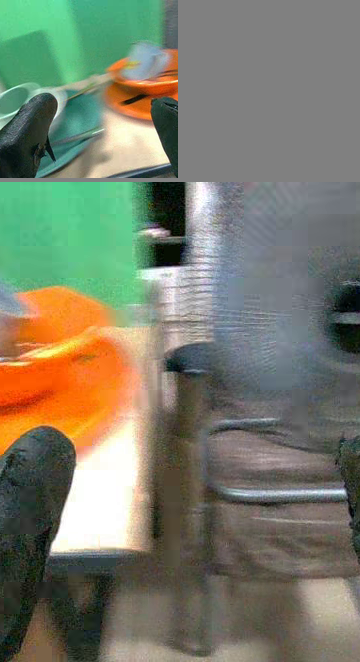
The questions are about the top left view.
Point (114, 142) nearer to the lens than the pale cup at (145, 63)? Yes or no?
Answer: Yes
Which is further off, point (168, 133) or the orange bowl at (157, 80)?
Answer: The orange bowl at (157, 80)
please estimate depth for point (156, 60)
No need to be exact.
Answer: 27 centimeters
